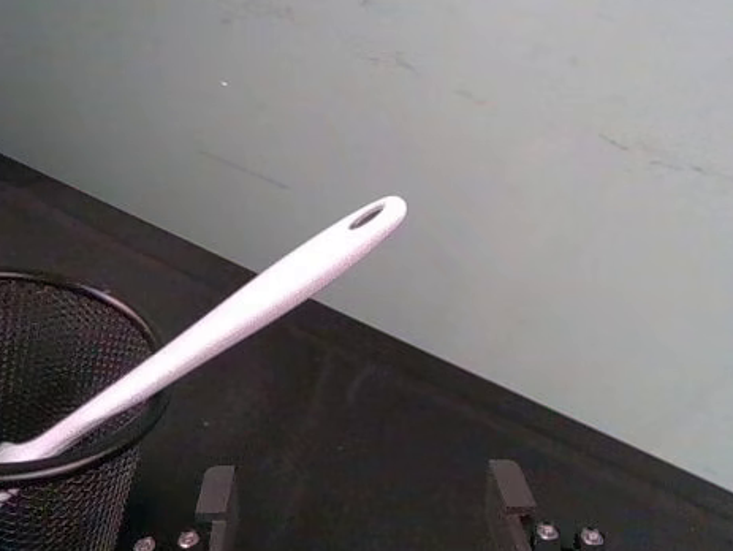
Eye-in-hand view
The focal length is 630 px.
Q1. closer one? the surface at (493,54) / the surface at (288,276)
A) the surface at (288,276)
B) the surface at (493,54)
A1. A

Q2. Where along the depth axis is the surface at (19,396), counting from the camera?
A) 8.6 in
B) 4.4 in
C) 1.1 in
D) 2.2 in
A2. A

Q3. camera to the surface at (412,46) longer than camera to the surface at (418,504)?
A) No
B) Yes
A3. B

